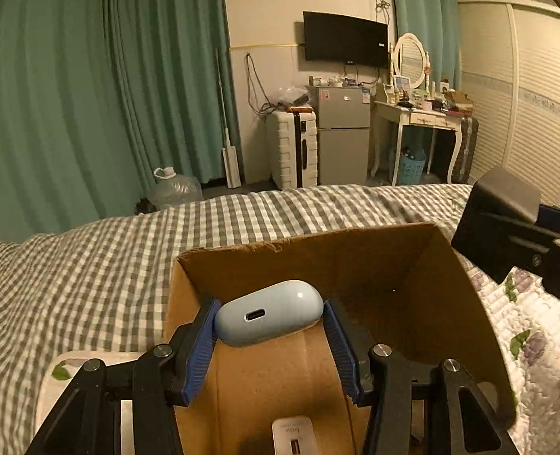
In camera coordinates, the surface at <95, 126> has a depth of 116.1 cm.
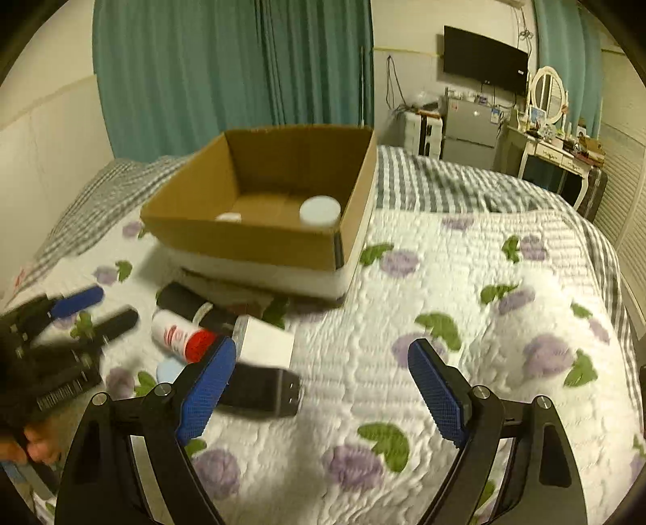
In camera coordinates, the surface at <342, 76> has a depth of 160.5 cm.
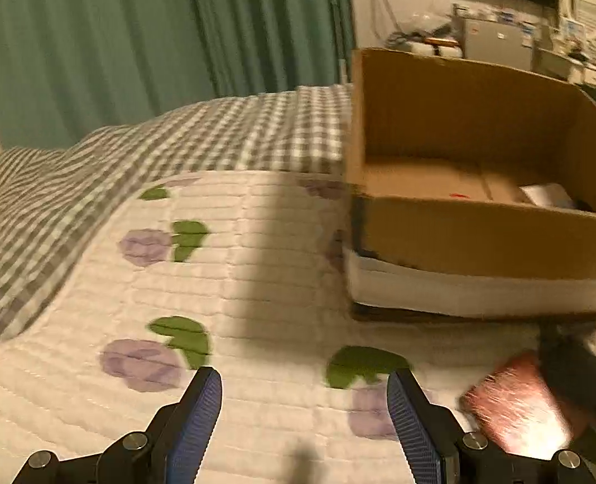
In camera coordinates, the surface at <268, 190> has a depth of 29.2 cm.
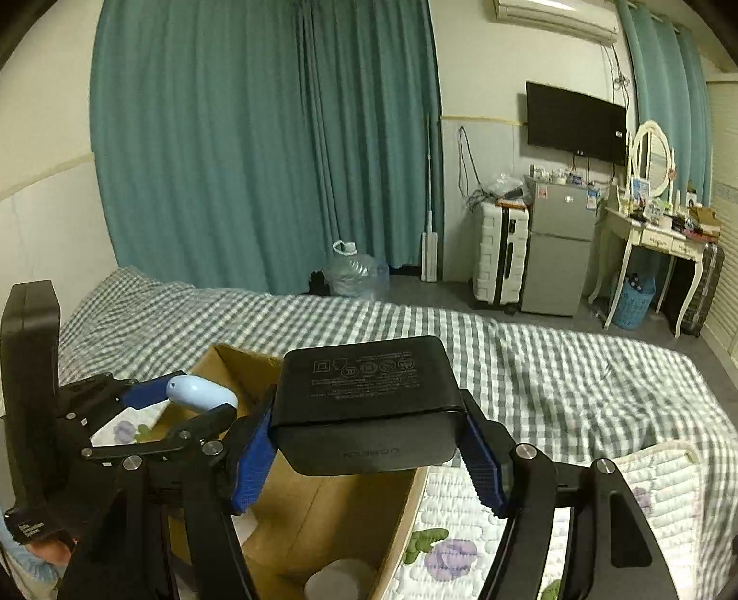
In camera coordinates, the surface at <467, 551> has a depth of 17.8 cm.
